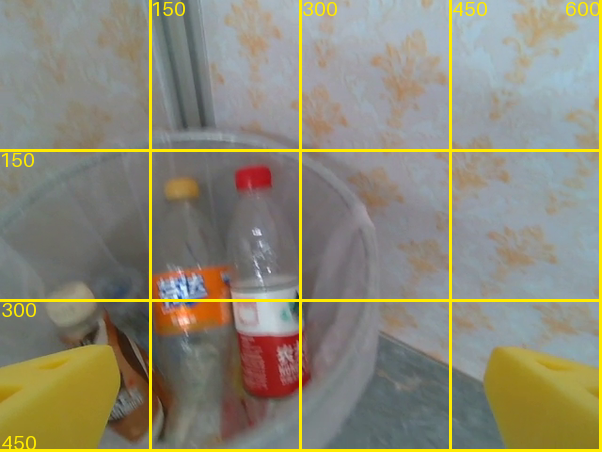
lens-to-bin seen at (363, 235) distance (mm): 254
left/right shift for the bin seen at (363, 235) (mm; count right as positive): +42
